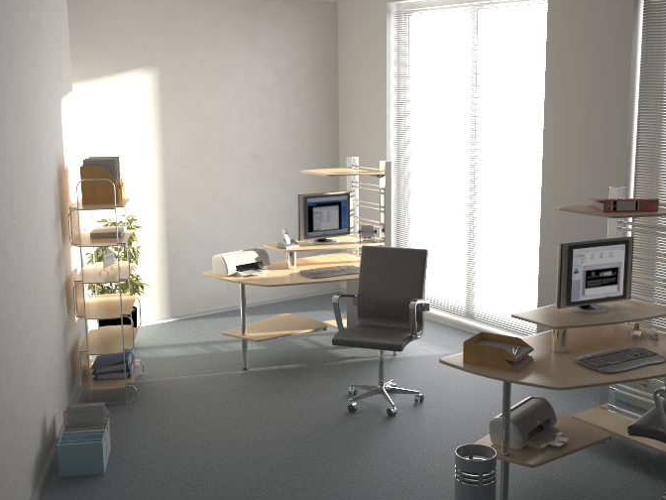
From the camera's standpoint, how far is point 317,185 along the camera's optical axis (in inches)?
357

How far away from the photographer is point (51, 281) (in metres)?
5.58

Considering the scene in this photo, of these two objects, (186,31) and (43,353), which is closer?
(43,353)

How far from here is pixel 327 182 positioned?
9.14 m

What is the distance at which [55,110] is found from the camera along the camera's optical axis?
234 inches

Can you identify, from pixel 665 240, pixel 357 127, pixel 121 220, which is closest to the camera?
pixel 665 240

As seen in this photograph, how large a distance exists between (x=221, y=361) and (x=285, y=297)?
2.04 m

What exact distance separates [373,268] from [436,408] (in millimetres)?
1070

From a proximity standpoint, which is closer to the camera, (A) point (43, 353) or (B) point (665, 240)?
(A) point (43, 353)

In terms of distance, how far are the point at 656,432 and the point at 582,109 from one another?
304 cm

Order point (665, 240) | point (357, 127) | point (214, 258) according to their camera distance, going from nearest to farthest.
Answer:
point (665, 240)
point (214, 258)
point (357, 127)

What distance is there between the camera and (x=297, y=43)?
28.5 ft

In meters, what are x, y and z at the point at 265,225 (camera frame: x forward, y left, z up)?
(8.79, 0.67, 0.24)

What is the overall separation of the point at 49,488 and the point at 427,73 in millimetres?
5016

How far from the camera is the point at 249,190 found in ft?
28.3

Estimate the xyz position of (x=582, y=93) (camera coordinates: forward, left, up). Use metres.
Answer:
(6.48, -1.86, 1.17)

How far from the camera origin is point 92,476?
507cm

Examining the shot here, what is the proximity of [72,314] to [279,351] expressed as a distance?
1756 millimetres

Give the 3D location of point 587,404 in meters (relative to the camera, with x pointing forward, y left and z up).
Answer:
(6.02, -1.76, -1.07)

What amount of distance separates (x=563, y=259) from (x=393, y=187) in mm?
3836

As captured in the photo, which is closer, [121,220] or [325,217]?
[325,217]

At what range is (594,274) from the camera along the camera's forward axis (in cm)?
497

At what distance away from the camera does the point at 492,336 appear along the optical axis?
4.77m
